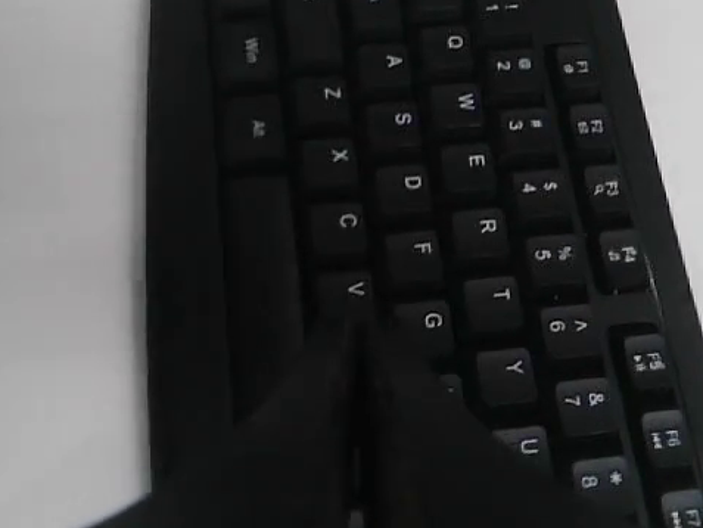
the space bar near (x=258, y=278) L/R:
Left
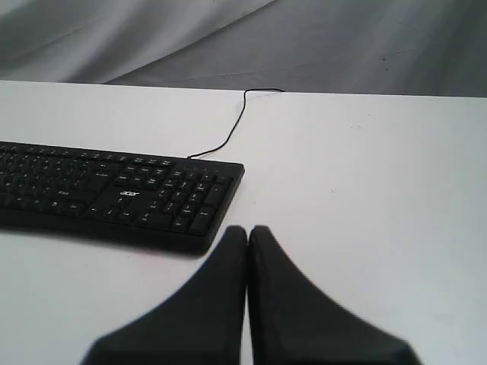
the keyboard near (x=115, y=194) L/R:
Left
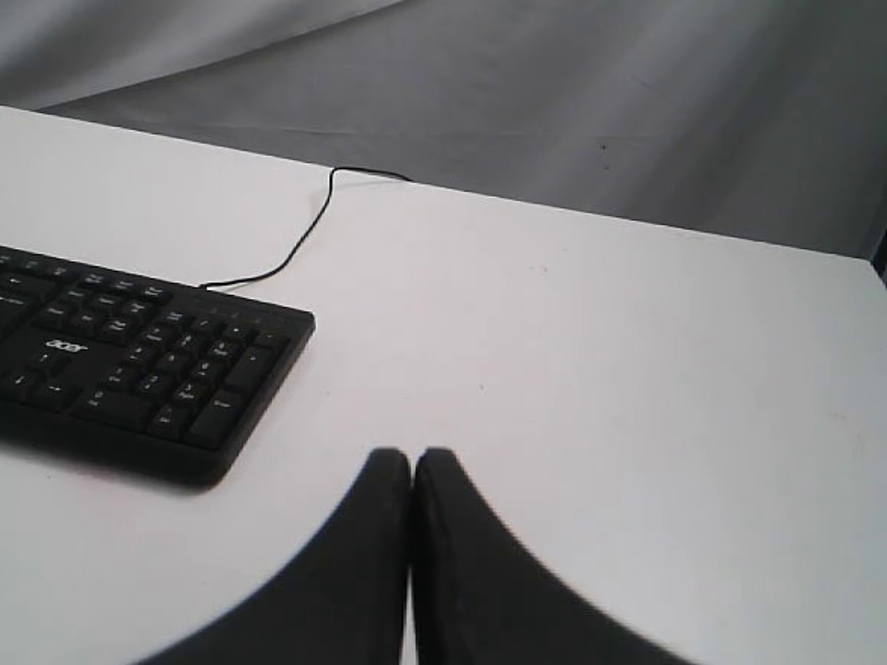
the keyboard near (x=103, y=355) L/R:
Left
